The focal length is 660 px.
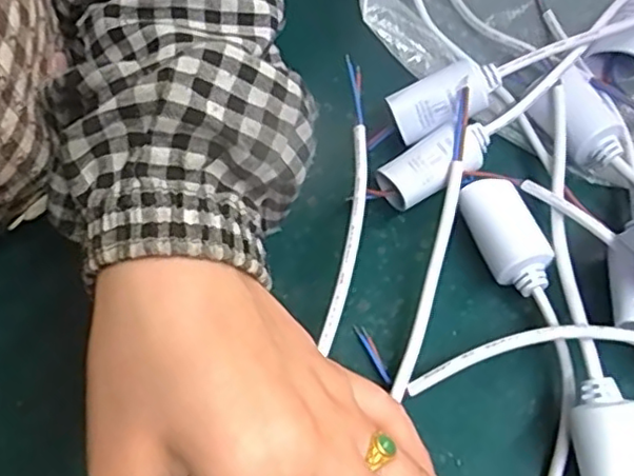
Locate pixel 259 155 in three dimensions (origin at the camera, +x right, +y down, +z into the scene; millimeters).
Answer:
(-20, -28, 228)

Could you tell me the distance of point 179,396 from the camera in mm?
191

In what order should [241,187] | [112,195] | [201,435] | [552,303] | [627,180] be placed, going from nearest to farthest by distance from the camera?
1. [201,435]
2. [112,195]
3. [241,187]
4. [552,303]
5. [627,180]

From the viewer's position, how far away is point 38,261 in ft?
0.984

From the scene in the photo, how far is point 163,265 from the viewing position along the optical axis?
205mm

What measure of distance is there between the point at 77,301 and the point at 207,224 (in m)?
0.109

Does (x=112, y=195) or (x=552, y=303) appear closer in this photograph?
(x=112, y=195)

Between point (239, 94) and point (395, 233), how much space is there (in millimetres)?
115

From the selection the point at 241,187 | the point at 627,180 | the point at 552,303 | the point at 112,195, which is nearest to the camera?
the point at 112,195

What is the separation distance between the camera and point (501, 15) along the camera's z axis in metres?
0.359

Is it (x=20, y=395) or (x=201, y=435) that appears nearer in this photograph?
(x=201, y=435)

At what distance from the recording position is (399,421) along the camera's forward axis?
0.241 meters

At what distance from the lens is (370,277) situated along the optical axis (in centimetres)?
29.7

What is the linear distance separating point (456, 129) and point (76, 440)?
8.14 inches

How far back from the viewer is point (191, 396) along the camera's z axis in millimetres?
191

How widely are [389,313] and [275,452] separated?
0.110 meters

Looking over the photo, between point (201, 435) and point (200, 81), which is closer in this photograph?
point (201, 435)

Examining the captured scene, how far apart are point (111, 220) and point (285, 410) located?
3.18 inches

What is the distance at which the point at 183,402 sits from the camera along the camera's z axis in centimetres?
19.1

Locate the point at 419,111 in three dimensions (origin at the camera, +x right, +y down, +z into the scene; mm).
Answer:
(47, -58, 303)

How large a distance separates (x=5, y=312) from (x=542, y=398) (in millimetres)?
233

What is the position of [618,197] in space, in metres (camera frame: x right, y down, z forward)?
(0.142, -0.019, 0.312)

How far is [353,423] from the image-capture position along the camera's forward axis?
219mm
